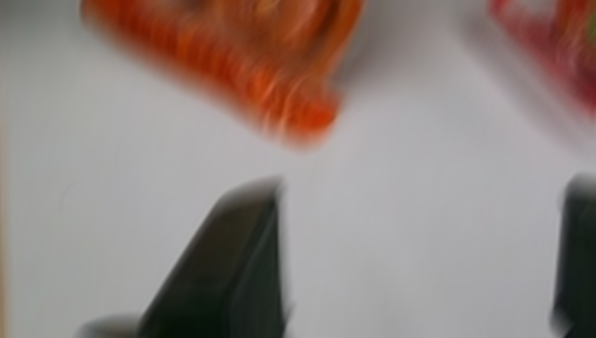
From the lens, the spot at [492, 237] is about 220 mm away.
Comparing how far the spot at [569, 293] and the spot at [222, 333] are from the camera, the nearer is the spot at [222, 333].
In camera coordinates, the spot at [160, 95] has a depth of 316 mm.
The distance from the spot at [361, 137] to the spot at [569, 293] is 179 mm.
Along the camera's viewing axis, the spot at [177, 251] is 241 mm out.
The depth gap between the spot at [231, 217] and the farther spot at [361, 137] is 175 mm.
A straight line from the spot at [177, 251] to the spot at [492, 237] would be 119 mm long.
